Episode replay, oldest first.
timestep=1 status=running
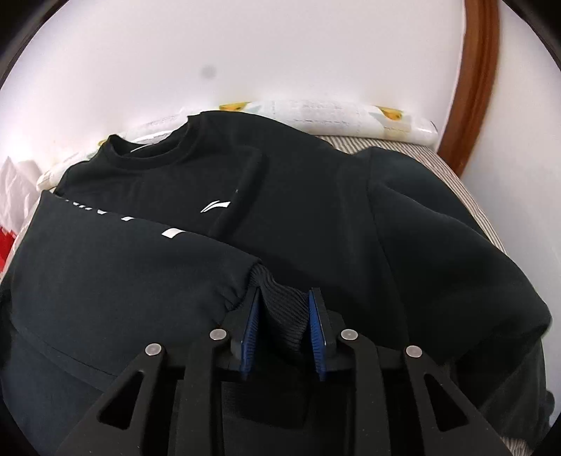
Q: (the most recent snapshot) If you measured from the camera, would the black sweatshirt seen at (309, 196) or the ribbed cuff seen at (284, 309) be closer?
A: The ribbed cuff is nearer.
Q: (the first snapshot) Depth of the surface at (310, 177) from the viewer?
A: Roughly 200mm from the viewpoint.
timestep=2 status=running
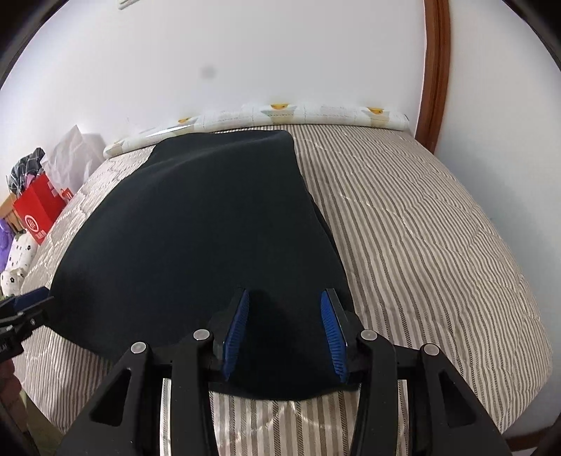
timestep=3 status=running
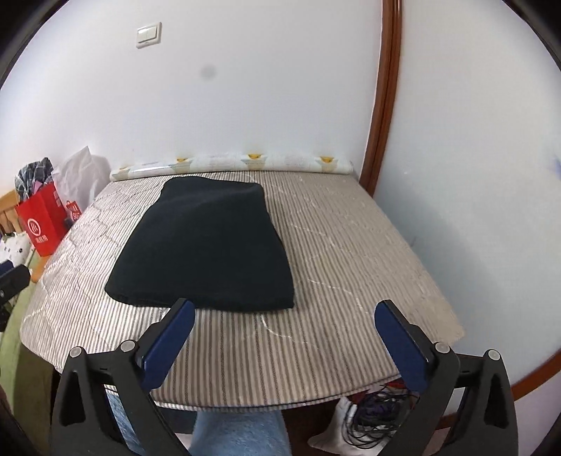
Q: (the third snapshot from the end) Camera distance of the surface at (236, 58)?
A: I'd say 224mm.
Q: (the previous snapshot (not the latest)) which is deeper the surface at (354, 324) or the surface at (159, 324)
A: The surface at (159, 324), it's more distant.
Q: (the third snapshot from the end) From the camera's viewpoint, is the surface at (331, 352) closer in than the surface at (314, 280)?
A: Yes
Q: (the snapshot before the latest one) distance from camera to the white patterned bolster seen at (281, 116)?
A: 467mm or so.
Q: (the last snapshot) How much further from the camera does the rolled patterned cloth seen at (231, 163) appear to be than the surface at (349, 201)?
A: Around 115mm deeper.
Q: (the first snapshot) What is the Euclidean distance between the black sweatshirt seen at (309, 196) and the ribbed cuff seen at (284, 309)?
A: approx 114mm
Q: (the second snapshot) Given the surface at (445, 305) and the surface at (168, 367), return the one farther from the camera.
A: The surface at (445, 305) is the farther one.
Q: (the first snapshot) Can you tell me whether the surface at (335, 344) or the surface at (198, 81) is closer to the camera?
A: the surface at (335, 344)
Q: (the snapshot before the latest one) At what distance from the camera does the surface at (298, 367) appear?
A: I'd say 102mm.
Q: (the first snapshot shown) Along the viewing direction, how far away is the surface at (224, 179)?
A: Approximately 201mm.
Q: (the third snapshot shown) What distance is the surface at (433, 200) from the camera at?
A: Depth: 507mm.
